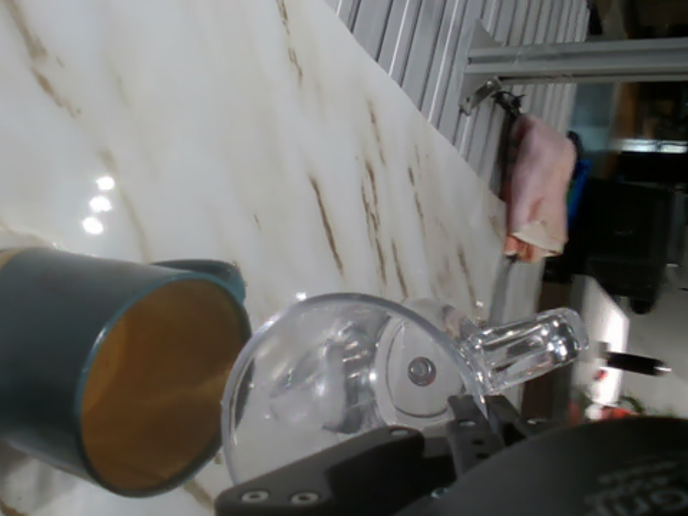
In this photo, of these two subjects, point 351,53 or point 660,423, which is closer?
point 660,423

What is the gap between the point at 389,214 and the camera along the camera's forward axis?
58.0 centimetres

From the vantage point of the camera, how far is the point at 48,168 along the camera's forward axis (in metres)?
0.303

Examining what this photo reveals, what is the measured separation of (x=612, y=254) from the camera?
2.530 m

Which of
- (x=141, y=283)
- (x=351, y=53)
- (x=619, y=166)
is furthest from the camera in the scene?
(x=619, y=166)

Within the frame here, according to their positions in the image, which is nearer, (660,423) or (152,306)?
(660,423)

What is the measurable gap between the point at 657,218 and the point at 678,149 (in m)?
2.179

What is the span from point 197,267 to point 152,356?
4.5 cm

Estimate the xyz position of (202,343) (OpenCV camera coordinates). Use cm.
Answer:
(-6.1, 3.7, 28.4)

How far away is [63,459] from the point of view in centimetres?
22.0

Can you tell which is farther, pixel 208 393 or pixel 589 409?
pixel 589 409

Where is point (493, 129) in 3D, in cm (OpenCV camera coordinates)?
(18.2, -15.6, 78.4)

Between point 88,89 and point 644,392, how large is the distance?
2894 millimetres

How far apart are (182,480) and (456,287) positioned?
51.9 cm

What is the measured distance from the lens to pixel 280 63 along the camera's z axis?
0.429 m

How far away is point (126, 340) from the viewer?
1.022ft

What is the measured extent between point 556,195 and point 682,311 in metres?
2.481

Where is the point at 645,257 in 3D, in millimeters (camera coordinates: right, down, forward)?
(1160, -3, 2455)

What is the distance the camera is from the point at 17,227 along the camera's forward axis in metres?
0.294

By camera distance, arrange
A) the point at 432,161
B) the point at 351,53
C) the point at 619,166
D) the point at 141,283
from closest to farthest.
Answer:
the point at 141,283 → the point at 351,53 → the point at 432,161 → the point at 619,166

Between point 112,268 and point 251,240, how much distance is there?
183mm

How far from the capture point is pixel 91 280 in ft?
0.776

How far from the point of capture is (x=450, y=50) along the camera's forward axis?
2.159 ft
